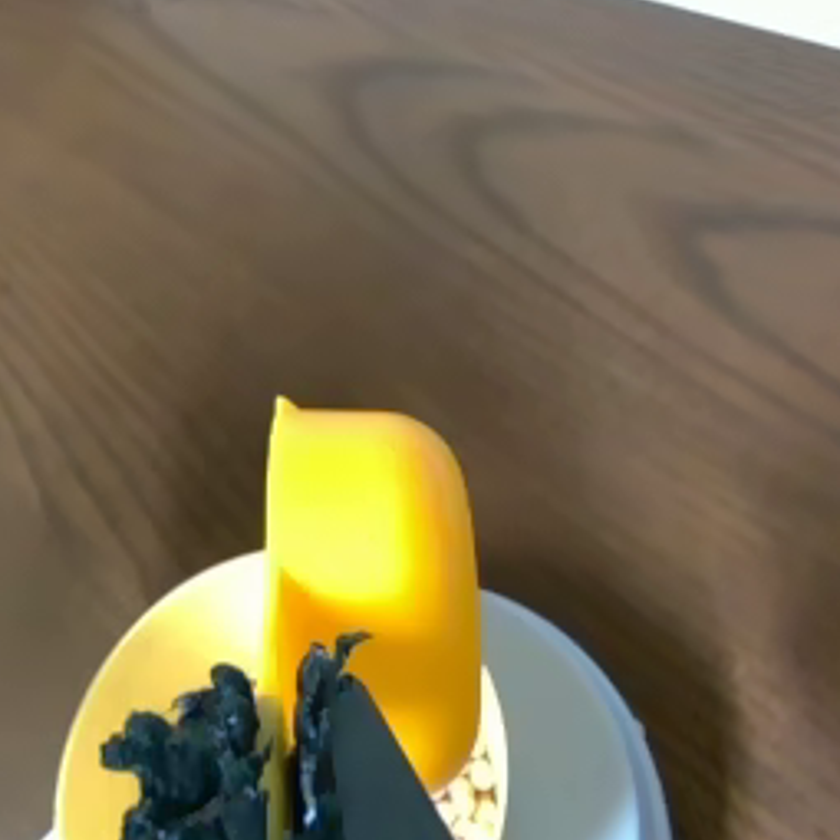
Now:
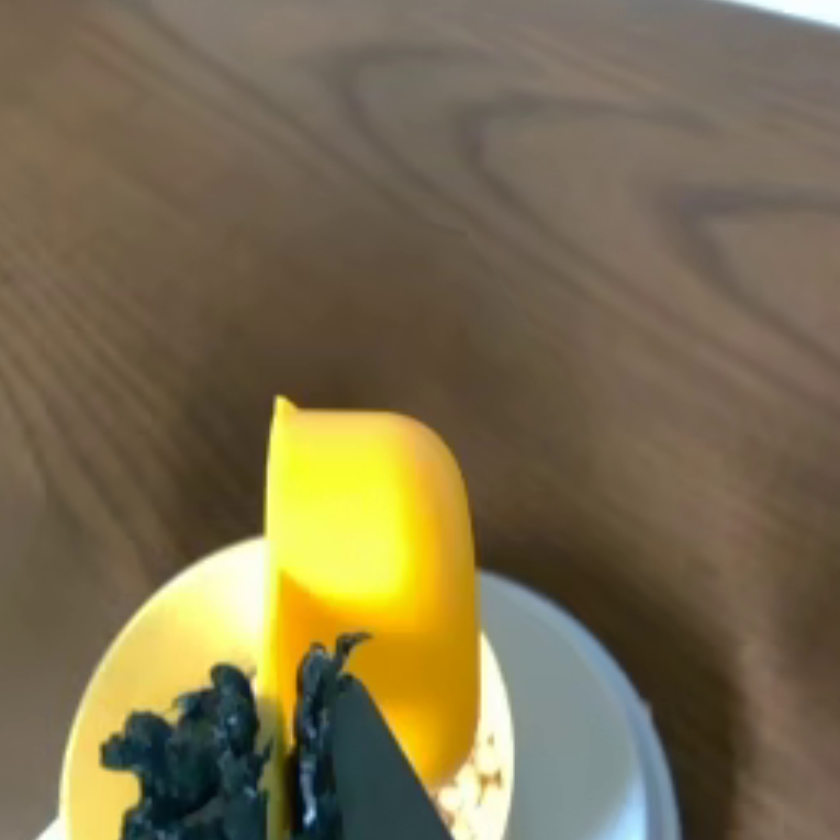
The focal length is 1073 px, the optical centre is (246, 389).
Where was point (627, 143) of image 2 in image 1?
[623, 160]
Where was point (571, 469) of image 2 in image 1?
[566, 484]
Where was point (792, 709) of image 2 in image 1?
[784, 725]
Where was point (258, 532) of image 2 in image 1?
[257, 538]
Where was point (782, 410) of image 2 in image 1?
[775, 426]
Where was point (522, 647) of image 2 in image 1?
[516, 662]
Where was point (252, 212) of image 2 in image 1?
[249, 224]
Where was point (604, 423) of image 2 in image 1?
[599, 438]
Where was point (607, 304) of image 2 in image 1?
[602, 320]
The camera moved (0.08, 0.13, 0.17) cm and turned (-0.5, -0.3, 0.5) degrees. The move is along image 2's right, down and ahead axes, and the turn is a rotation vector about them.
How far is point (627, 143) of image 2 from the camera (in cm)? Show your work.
Match in image 1: (623, 160)
Lens distortion: small
Without the rotation = (623, 160) rotated by (0.5, 0.3, -0.5) degrees = (628, 146)
Parallax in y = 146 - 143 = 3 px, too small to triangulate
Depth ≈ 43.2 cm
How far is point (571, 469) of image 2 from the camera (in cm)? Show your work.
Match in image 1: (566, 484)
Lens distortion: small
Without the rotation = (566, 484) rotated by (0.5, 0.3, -0.5) degrees = (573, 472)
Parallax in y = 472 - 469 = 3 px, too small to triangulate
Depth ≈ 36.4 cm
